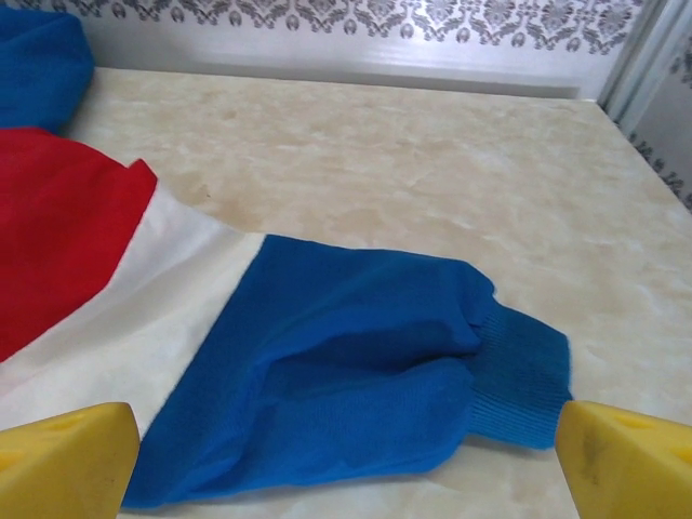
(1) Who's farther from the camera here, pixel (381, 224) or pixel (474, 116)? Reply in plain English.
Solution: Pixel (474, 116) is the farther one.
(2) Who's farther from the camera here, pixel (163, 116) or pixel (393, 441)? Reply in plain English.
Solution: Pixel (163, 116) is the farther one.
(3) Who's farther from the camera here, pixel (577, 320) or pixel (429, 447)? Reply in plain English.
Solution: Pixel (577, 320) is the farther one.
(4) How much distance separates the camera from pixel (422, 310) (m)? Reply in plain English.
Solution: Pixel (422, 310) sits about 0.195 m away.
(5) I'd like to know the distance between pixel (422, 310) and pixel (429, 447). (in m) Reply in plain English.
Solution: It comes to 0.059 m.
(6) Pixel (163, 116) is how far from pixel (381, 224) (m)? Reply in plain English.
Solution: Close to 0.228 m.
